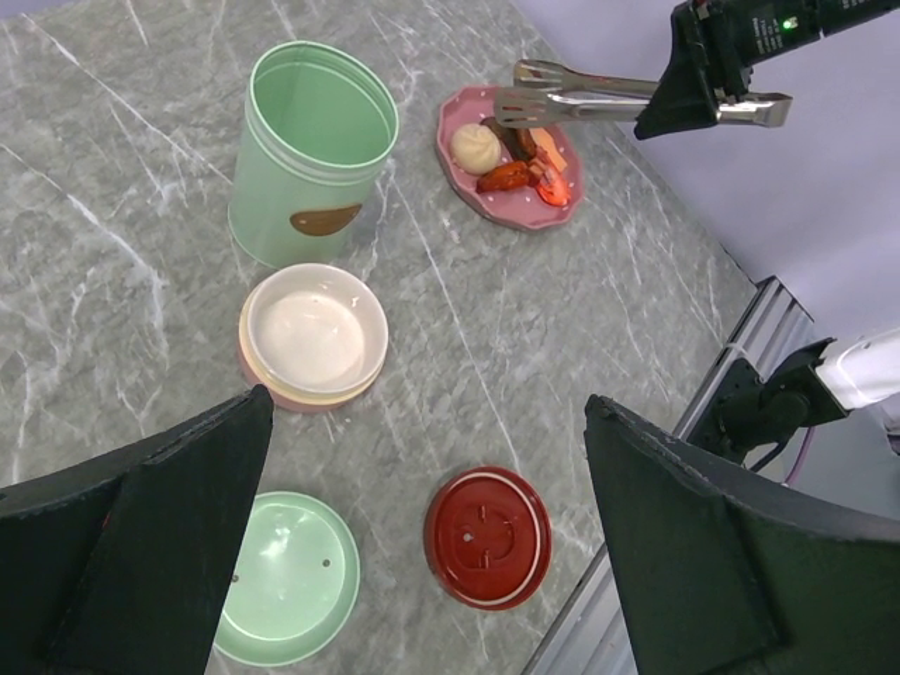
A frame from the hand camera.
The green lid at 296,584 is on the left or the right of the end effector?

From what I can see, left.

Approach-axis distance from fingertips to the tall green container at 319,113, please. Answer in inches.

The tall green container at 319,113: 13.4 inches.

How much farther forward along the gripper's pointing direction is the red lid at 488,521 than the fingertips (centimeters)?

10.4 centimeters from the fingertips.

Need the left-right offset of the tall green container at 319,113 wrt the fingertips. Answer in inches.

Should be 4.0 inches left.

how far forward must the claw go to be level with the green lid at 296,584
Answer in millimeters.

Something like 33 millimeters.

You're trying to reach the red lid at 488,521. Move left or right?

Right, that's it.

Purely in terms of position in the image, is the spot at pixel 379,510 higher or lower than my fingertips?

The spot at pixel 379,510 is lower in the image.

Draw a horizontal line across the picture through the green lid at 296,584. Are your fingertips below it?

No.

